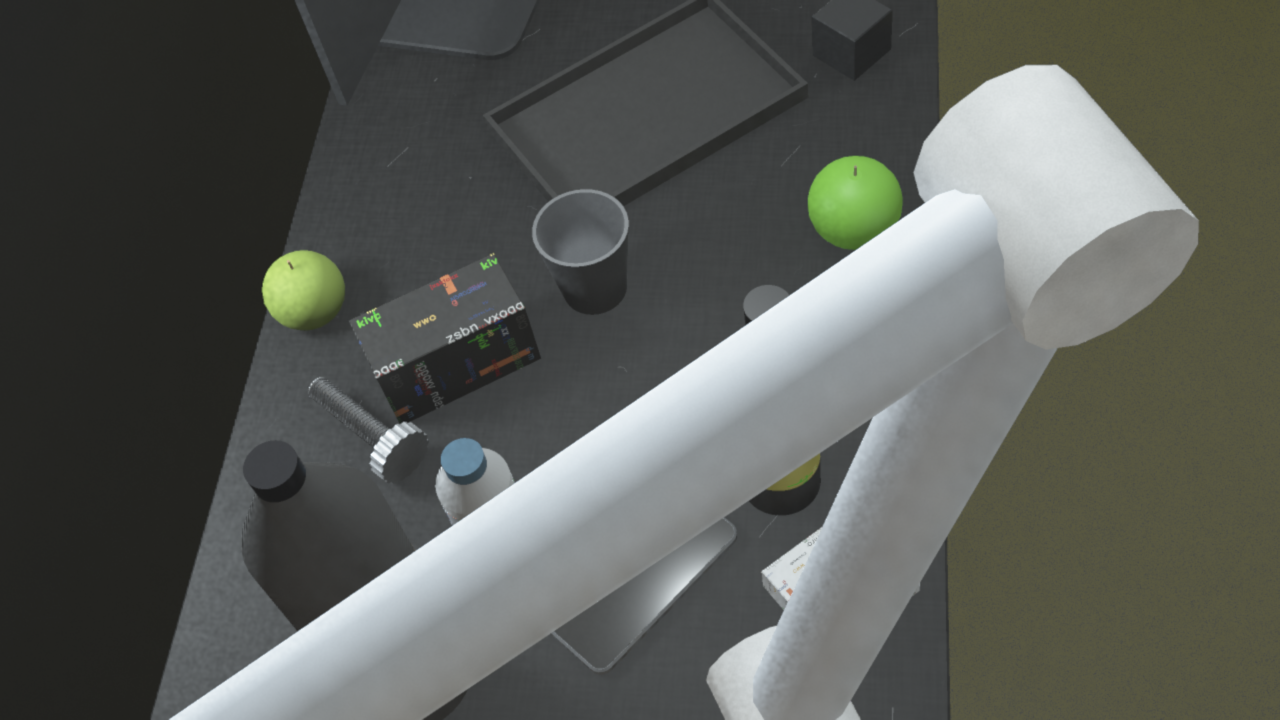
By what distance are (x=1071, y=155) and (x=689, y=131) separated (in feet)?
2.747

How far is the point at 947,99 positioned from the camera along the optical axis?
2397 millimetres

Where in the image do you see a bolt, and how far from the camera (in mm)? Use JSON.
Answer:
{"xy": [387, 444], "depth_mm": 1088}

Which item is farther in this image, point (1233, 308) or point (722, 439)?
point (1233, 308)

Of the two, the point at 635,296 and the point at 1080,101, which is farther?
the point at 635,296

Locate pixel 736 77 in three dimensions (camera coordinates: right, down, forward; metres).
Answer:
(0.088, -0.257, 1.311)

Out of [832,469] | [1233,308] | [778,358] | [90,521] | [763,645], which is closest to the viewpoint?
[778,358]

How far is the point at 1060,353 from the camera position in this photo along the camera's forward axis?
210.8cm

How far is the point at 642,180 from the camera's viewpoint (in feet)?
4.061

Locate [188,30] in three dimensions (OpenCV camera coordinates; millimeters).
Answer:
(-474, -346, 1512)

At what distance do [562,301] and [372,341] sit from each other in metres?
0.172

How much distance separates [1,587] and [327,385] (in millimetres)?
335

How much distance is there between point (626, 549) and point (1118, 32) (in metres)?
2.199

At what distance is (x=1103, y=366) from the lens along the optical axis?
208.7 cm

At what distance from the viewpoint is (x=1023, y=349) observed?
0.510 meters

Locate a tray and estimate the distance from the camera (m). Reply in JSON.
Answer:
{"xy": [647, 105], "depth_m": 1.305}

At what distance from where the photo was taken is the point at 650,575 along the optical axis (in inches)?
41.22

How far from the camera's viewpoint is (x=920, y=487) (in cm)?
57.8

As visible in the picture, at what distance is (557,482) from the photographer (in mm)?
490
